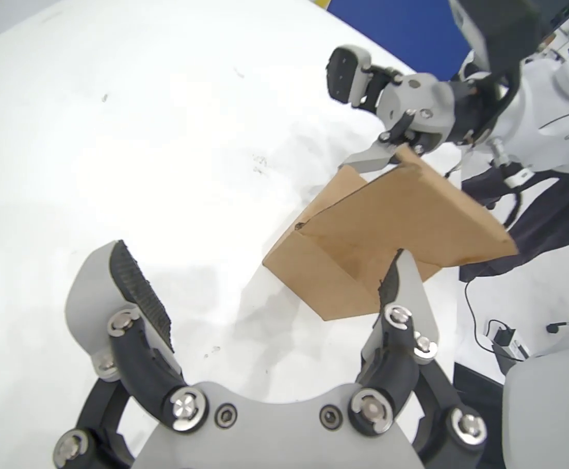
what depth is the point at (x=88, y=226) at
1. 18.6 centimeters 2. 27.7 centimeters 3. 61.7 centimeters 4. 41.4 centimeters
1
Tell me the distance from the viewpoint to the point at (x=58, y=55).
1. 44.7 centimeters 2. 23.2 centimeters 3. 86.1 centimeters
2
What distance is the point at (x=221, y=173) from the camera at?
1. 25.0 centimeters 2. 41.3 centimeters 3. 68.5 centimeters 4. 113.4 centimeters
1
